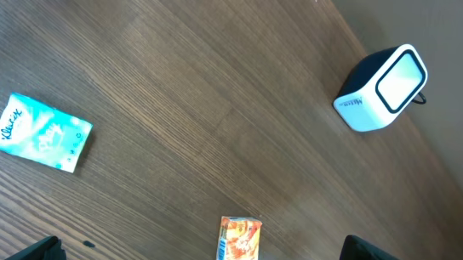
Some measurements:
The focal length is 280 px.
If someone said the camera shows the crinkled packet located at (x=41, y=134) on the gripper's left, would you disagree or agree? -> Agree.
If the centre marker had to be moved to sit on the crinkled packet located at (x=41, y=134), should the marker go right or left? -> Left.
